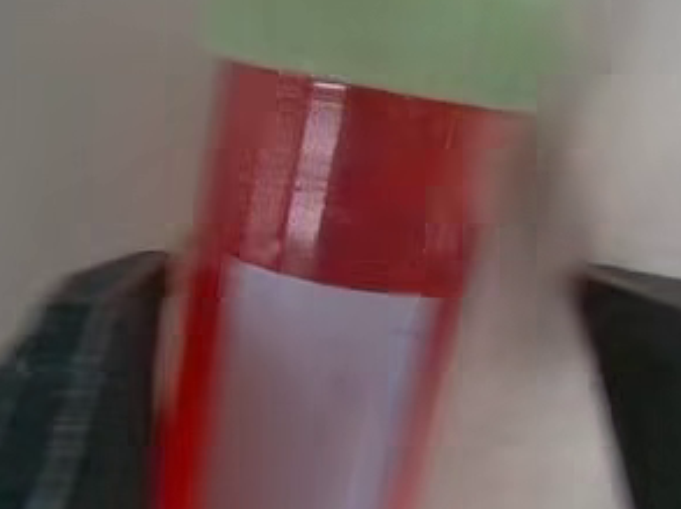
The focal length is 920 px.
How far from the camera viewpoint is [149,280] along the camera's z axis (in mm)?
91

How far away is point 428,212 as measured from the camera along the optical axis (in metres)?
0.088

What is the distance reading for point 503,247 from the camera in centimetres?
10.7

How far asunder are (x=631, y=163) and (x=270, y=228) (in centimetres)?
4.5

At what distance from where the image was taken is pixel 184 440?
9.6cm

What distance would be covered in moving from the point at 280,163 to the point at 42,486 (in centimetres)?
3.6

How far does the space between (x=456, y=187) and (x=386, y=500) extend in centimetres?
3.3

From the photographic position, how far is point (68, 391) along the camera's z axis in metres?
0.070

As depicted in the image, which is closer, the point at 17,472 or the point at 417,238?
the point at 17,472

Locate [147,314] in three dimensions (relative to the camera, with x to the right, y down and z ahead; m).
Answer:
(-0.019, 0.006, 0.090)

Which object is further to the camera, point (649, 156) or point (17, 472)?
point (649, 156)

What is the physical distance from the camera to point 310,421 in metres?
0.090

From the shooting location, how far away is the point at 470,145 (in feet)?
0.288

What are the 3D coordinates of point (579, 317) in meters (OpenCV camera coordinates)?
(0.027, 0.007, 0.107)

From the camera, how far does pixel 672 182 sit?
4.17 inches

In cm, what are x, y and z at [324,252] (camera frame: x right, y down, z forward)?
(-0.2, 0.0, 8.6)

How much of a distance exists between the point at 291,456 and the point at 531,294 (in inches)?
1.38

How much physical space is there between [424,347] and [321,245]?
0.016 meters

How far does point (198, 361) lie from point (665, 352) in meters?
0.045

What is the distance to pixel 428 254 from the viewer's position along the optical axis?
0.292ft
